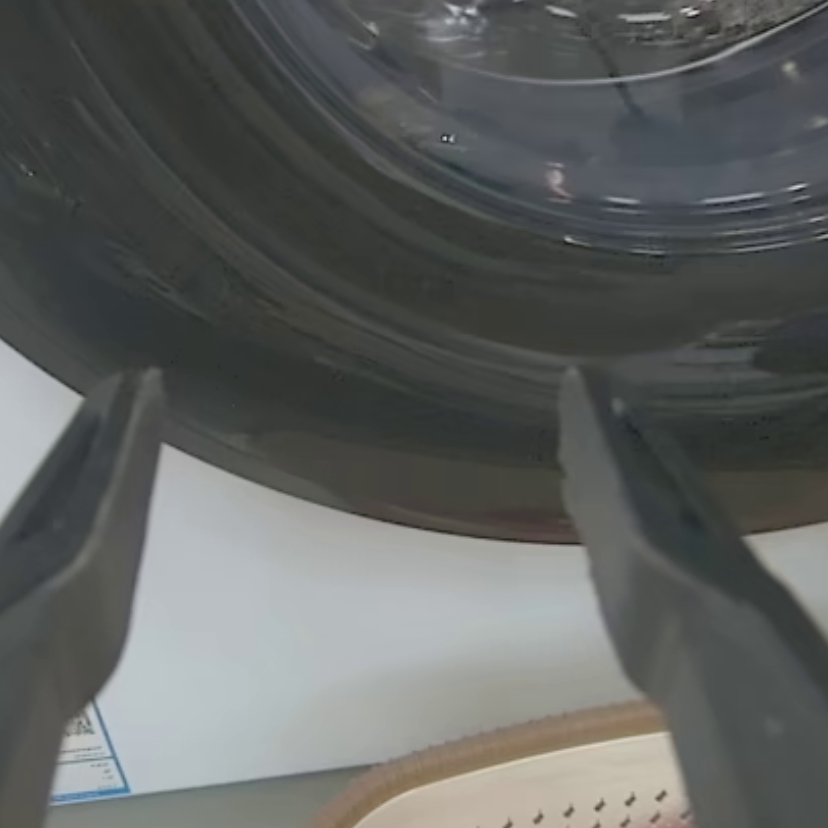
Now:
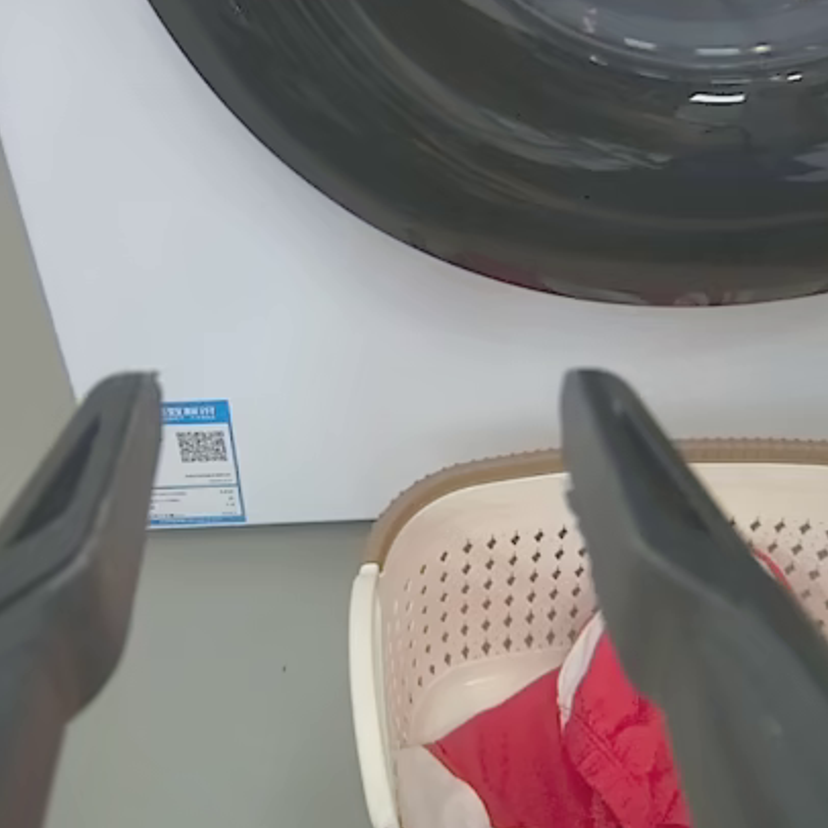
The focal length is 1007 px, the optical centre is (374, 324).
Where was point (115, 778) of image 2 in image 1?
out of view
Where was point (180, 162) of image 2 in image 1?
out of view
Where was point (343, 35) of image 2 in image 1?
[159, 228]
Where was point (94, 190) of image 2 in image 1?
out of view
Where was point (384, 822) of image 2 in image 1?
out of view
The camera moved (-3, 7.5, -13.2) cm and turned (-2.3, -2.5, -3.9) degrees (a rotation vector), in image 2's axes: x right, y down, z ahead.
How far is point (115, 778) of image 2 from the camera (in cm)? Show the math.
Same point in image 1: out of view, so can't triangulate
Depth ≈ 54.3 cm
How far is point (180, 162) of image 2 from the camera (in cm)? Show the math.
Same point in image 1: out of view, so can't triangulate
Depth ≈ 45.5 cm
